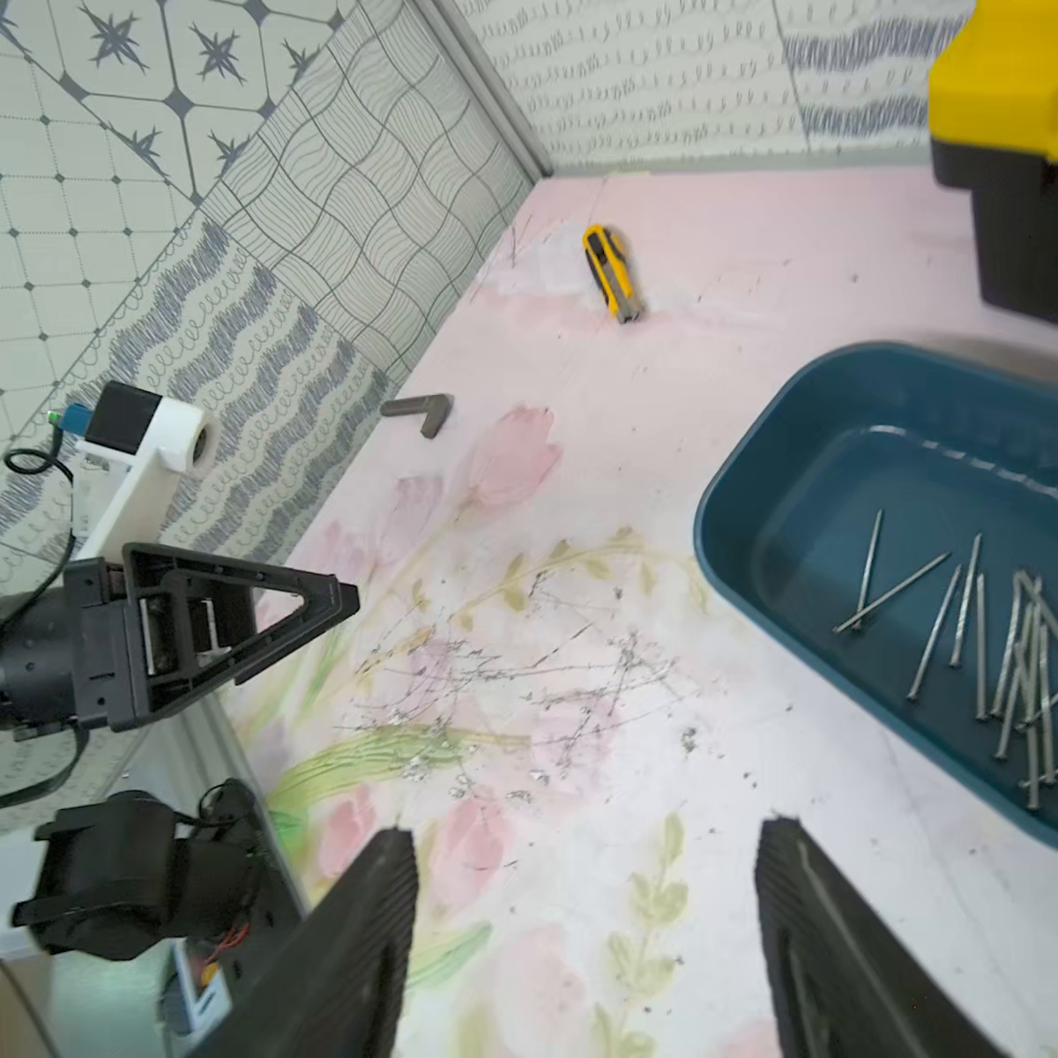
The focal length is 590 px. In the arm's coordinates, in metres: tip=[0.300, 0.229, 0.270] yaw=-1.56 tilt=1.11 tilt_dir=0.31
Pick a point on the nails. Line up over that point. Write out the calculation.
Nails: pixel (1046, 696)
Going straight down, the gripper lands at: (856, 900)
Error right in the picture: about 0.102 m
Error up in the picture: about 0.076 m
Picture right, in the arm's axes = (cos(yaw), sin(yaw)) = (cos(-1.56), sin(-1.56)) = (0.011, -1.000)
Picture up, in the arm's axes = (-sin(yaw), cos(yaw)) = (1.000, 0.011)
Move = error right * picture right + error up * picture up = 0.102 * (0.011, -1.000) + 0.076 * (1.000, 0.011) = (0.077, -0.101) m
New position = tip + move = (0.300, 0.229) + (0.077, -0.101) = (0.377, 0.128) m
Length of the move = sqrt(0.077^2 + (-0.101)^2) = 0.127 m
Lined up to begin with (within 0.02 m)? 0.127 >= 0.02, so no
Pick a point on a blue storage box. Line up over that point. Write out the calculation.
Blue storage box: pixel (741, 477)
Going straight down, the gripper lands at: (856, 900)
Error right in the picture: about -0.011 m
Error up in the picture: about 0.204 m
Picture right, in the arm's axes = (cos(yaw), sin(yaw)) = (cos(-1.56), sin(-1.56)) = (0.011, -1.000)
Picture up, in the arm's axes = (-sin(yaw), cos(yaw)) = (1.000, 0.011)
Move = error right * picture right + error up * picture up = -0.011 * (0.011, -1.000) + 0.204 * (1.000, 0.011) = (0.204, 0.013) m
New position = tip + move = (0.300, 0.229) + (0.204, 0.013) = (0.504, 0.242) m
Length of the move = sqrt(0.204^2 + 0.013^2) = 0.204 m
Lined up to begin with (within 0.02 m)? 0.204 >= 0.02, so no
